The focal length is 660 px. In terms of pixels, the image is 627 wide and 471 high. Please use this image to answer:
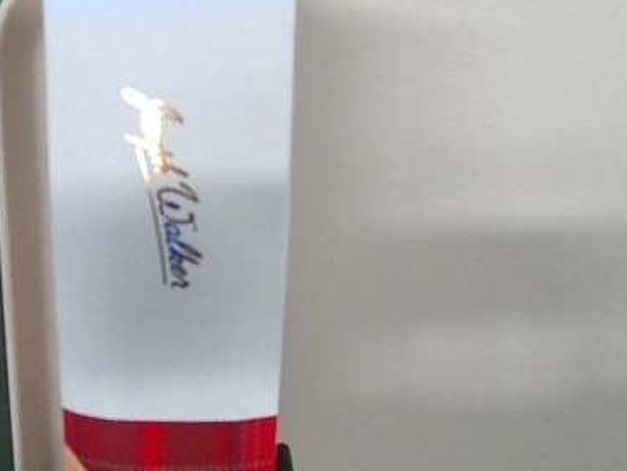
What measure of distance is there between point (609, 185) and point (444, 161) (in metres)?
0.05

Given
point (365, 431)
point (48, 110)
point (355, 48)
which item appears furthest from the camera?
point (365, 431)

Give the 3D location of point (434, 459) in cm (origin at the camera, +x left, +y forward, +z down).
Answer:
(-4.1, 22.6, 7.6)

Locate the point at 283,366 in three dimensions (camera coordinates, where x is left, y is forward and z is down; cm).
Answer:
(1.0, 21.4, 4.3)

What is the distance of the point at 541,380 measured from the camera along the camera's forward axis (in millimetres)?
226

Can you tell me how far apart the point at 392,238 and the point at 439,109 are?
0.04 m

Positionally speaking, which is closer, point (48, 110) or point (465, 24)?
point (48, 110)

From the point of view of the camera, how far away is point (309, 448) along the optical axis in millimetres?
220

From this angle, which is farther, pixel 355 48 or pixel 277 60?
pixel 355 48

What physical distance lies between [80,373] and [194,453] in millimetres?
25

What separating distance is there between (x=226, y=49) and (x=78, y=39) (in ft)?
0.08

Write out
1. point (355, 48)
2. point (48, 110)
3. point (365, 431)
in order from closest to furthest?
point (48, 110)
point (355, 48)
point (365, 431)

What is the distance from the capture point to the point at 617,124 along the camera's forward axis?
0.21 meters

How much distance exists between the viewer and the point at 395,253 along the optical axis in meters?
0.21

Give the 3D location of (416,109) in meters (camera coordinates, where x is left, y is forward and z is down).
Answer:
(-0.030, 0.206, -0.038)

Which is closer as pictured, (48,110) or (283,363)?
(48,110)

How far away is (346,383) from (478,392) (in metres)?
0.04

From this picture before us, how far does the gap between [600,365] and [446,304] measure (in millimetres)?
57

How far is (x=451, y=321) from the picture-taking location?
219 mm

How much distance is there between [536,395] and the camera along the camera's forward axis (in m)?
0.23

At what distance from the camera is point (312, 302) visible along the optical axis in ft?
0.69

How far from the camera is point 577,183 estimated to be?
216 millimetres

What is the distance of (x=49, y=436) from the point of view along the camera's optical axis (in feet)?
0.66
